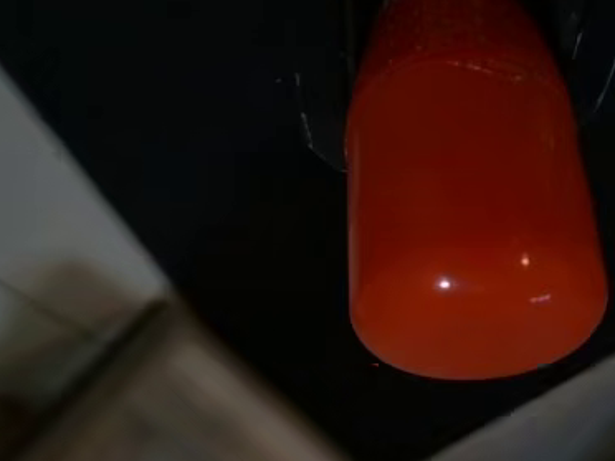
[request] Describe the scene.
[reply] A smooth, glossy reddish-orange object with a rounded end fills much of the right side, with small bright reflections on it. Behind it is a very dark area, with blurry pale and brownish surfaces at the lower left and a greyish surface at the lower right. The lighting is dim.
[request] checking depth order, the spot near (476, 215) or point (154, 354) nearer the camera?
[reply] the spot near (476, 215)
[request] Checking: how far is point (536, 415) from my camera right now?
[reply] 72.7cm
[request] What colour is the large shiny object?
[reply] It is a deep reddish orange.
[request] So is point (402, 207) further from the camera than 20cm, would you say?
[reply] no
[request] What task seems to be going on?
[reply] Possibly holding or grasping an object
